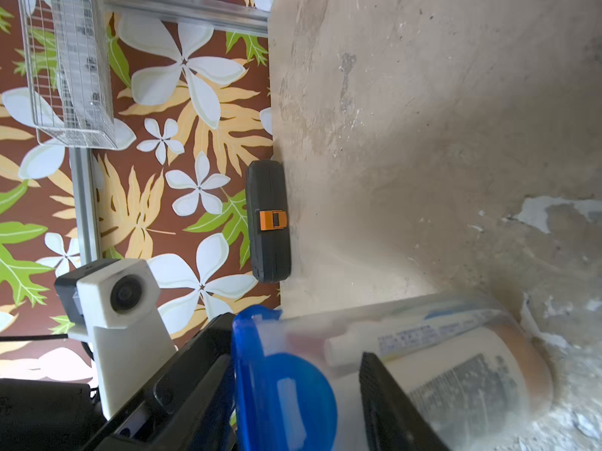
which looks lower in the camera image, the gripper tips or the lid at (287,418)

the lid at (287,418)

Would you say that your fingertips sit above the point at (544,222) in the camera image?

no

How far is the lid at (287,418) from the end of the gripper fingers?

18 mm

